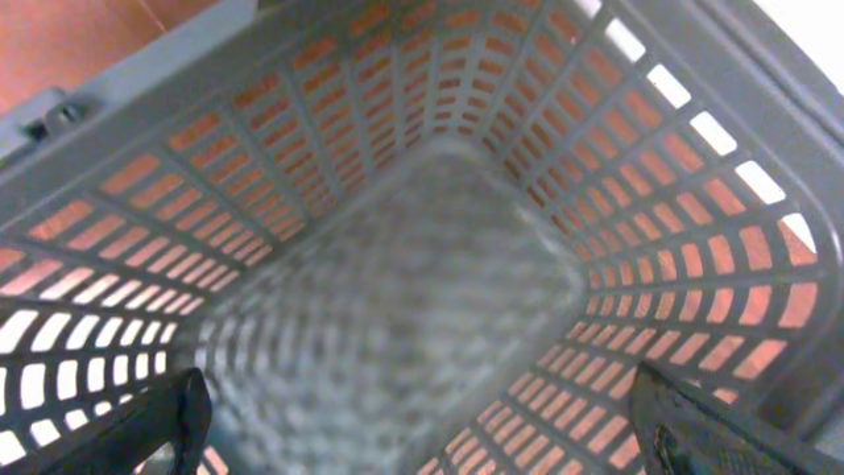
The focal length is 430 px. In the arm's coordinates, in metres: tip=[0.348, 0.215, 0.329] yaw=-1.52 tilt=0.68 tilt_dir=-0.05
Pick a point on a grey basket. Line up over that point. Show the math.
Grey basket: pixel (394, 264)
Where the gripper would land: (393, 347)
Error right in the picture ≈ -0.001 m
Error up in the picture ≈ 0.077 m
Picture right, in the arm's axes = (cos(yaw), sin(yaw)) = (cos(-1.52), sin(-1.52)) = (0.051, -0.999)
Picture up, in the arm's axes = (-sin(yaw), cos(yaw)) = (0.999, 0.051)
Move = error right · picture right + error up · picture up = -0.001 · (0.051, -0.999) + 0.077 · (0.999, 0.051) = (0.077, 0.005) m
New position = tip + move = (0.348, 0.215) + (0.077, 0.005) = (0.425, 0.220) m
Length of the move = √(0.077² + 0.005²) = 0.077 m
Lined up before the move (within 0.02 m)? 0.077 ≥ 0.02, so no
